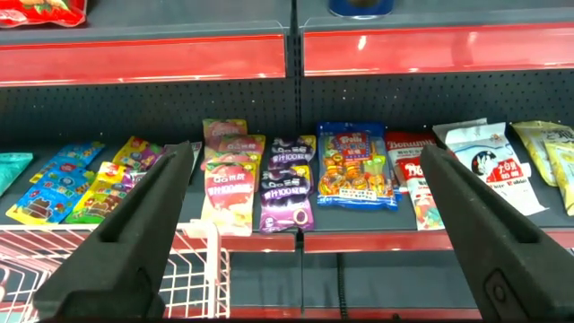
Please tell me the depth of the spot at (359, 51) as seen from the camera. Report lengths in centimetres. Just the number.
27
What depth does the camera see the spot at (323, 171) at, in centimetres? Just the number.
63
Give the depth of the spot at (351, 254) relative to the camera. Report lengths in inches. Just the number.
36
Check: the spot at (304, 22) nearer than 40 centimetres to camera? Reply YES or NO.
YES
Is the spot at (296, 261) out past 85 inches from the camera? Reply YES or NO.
NO
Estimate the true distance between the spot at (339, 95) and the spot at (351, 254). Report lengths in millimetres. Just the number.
516
